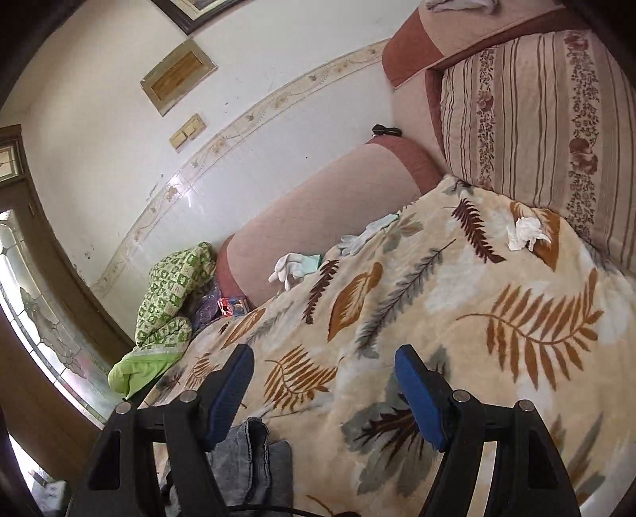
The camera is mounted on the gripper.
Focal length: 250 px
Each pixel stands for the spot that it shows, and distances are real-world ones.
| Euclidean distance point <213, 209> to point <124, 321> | 90.2 centimetres |
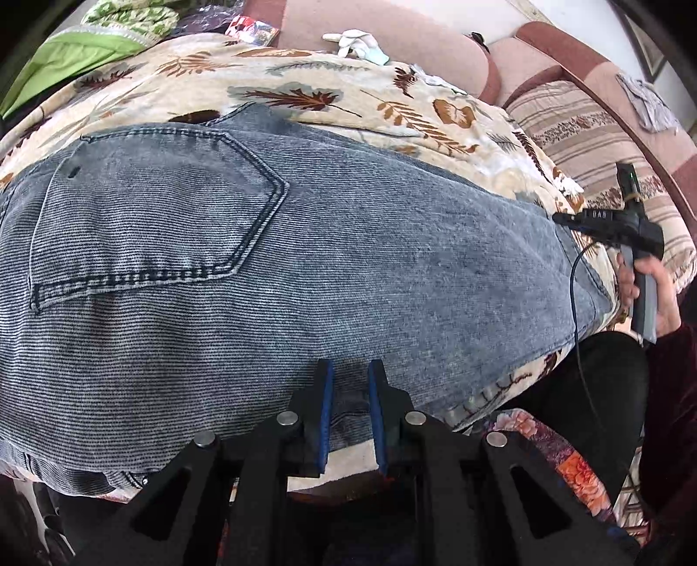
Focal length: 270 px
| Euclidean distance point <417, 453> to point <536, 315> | 18.8 centimetres |
